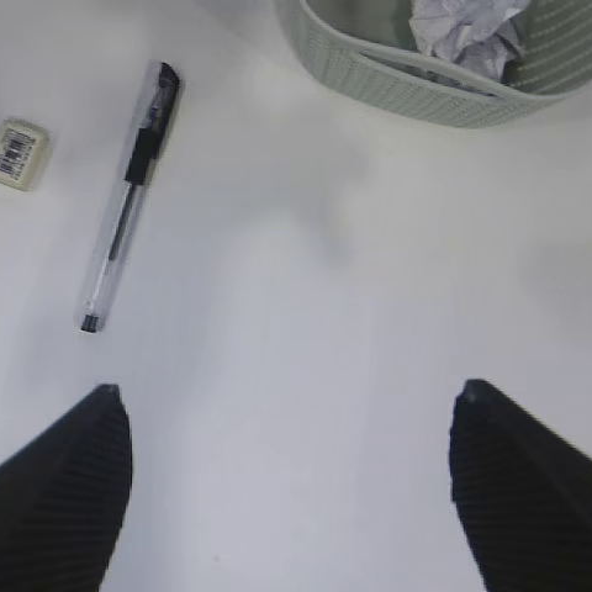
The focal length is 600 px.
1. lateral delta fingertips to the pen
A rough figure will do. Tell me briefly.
It's 8 centimeters left.
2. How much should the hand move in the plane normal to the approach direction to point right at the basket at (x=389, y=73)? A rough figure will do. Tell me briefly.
The gripper should go 5 centimeters right and 4 centimeters up.
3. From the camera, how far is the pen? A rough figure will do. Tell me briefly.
33 centimeters, roughly.
